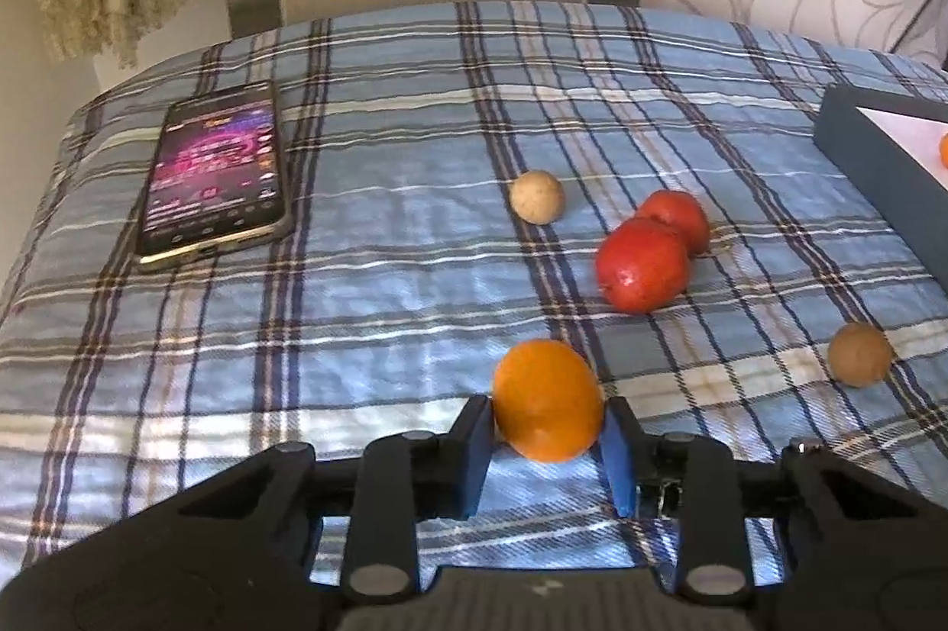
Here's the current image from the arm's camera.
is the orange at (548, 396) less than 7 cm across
yes
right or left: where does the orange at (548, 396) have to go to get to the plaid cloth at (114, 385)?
left
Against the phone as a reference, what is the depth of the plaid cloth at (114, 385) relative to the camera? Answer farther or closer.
closer
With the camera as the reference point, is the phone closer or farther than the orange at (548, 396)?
farther
